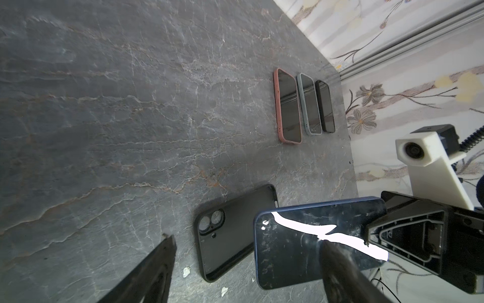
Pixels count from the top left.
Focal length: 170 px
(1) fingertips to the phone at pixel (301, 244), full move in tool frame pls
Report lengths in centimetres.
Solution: 5.4 cm to the right / 6.4 cm down / 4.7 cm forward.
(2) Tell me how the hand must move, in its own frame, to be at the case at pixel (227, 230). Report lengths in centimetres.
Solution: 2.5 cm to the left / 10.3 cm down / 9.4 cm forward.
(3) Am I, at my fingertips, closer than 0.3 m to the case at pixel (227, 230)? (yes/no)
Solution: Yes.
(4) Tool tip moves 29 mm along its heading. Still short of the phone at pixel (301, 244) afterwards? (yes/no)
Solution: Yes.
